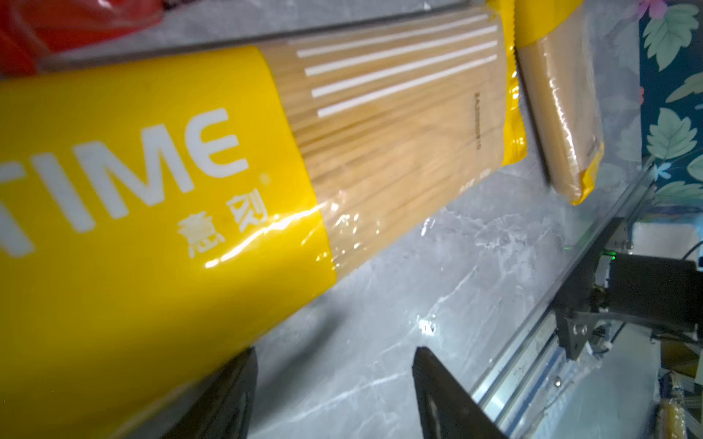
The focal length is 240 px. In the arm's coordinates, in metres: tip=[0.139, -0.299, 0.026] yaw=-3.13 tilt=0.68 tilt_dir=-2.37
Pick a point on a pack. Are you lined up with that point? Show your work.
Pack: at (160, 198)
Spot straight below the gripper: (313, 341)
Error right in the image ≈ -0.053 m
Error up in the image ≈ 0.057 m
Image right, in the arm's axes = (cos(yaw), sin(yaw)) = (cos(-3.13), sin(-3.13)) = (-1.000, -0.012)
Image up, in the arm's axes = (-sin(yaw), cos(yaw)) = (0.012, -1.000)
Move = error right × image right + error up × image up = -0.053 × (-1.000, -0.012) + 0.057 × (0.012, -1.000) = (0.054, -0.056) m
Goal = tip + move = (0.139, -0.299) + (0.054, -0.056) = (0.193, -0.355) m
Length of the move = √(0.054² + (-0.056)²) = 0.078 m
Lined up (within 0.02 m)? 0.078 ≥ 0.02, so no
